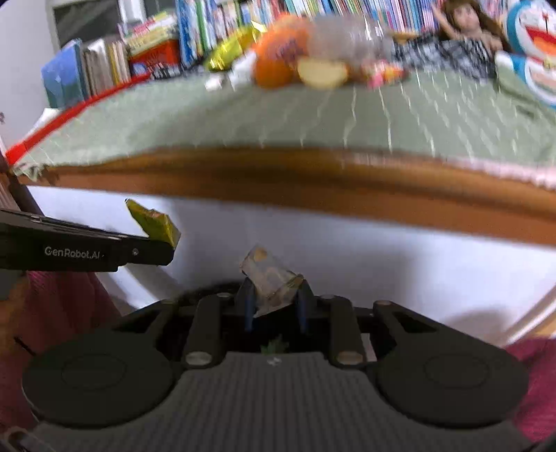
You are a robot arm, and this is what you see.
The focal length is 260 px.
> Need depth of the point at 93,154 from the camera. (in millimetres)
Approximately 255 millimetres.
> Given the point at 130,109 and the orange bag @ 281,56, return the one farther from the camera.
Looks like the point at 130,109.
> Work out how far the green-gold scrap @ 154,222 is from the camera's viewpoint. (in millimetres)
Its depth is about 135 millimetres.
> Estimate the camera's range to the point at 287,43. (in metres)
Around 0.304 metres.
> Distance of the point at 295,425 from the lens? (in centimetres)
3.6 centimetres from the camera.
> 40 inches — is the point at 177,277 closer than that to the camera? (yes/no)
Yes.
